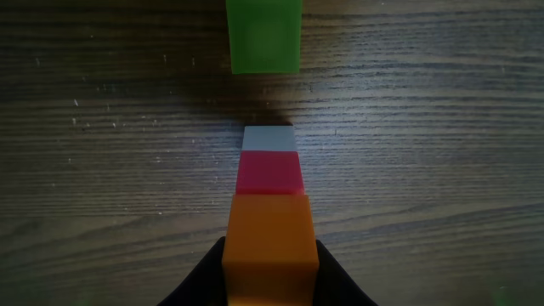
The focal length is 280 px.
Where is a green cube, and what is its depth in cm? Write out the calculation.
Pixel: (264, 36)
Edge pixels: (229, 37), (300, 37)
Apparent span = 300 − 229 = 71 px
Real span ≈ 2.5 cm
Distance from the camera = focal length × real span / apparent span = 280 × 2.5 / 71 = 9.9 cm
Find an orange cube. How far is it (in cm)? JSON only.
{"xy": [269, 226], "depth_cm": 8.5}
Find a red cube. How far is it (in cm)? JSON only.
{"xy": [269, 172], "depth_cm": 10.8}
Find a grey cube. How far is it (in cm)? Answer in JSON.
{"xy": [268, 138], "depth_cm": 13.3}
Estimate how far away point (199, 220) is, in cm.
18.3
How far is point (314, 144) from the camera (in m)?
0.153
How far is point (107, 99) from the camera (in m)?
0.138
